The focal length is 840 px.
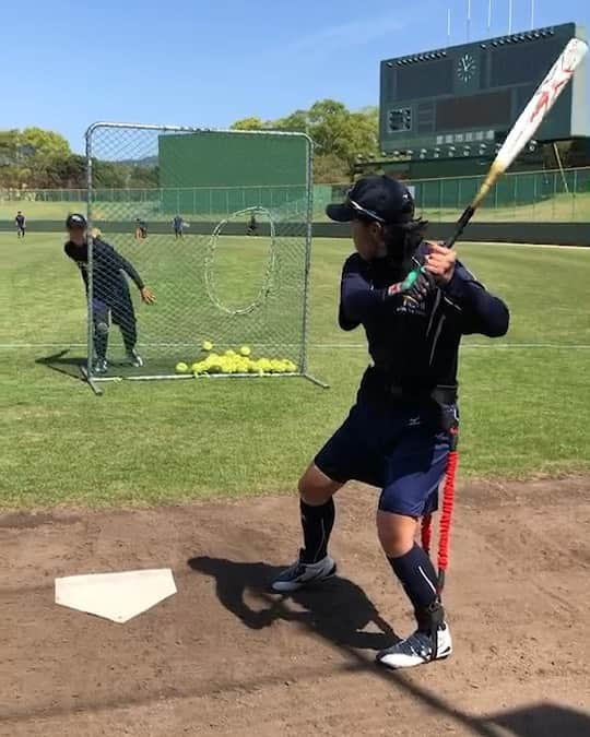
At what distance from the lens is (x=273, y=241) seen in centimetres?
1065

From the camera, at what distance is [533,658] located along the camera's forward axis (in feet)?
11.9

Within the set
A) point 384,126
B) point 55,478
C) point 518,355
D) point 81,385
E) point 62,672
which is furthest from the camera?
point 384,126

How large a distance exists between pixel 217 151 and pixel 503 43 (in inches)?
1068

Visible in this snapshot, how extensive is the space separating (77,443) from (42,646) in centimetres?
329

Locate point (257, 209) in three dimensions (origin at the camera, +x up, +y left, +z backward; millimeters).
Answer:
(2029, 479, -10703)

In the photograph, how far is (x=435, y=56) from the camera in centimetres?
6500

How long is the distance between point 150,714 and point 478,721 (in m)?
1.23

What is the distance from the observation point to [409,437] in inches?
137

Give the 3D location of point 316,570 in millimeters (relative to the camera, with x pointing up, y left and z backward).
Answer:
(-1020, -107, -4246)

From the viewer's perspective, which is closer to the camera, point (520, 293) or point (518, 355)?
point (518, 355)

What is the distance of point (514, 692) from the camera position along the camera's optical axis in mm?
3352

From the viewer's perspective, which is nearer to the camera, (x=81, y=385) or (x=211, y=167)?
(x=81, y=385)

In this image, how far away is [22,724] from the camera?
3100mm

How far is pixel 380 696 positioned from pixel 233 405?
5077mm

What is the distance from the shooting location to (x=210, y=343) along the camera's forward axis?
38.8 feet

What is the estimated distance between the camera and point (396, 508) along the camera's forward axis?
3354 mm

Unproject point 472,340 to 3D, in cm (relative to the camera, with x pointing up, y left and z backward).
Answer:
(43, -267, -1267)

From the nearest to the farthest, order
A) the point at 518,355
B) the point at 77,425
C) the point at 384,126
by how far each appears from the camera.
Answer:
1. the point at 77,425
2. the point at 518,355
3. the point at 384,126

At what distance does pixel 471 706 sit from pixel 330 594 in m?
1.12

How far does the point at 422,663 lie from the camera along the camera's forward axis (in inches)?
139

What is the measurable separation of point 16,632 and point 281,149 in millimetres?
46092

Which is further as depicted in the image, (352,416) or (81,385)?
(81,385)
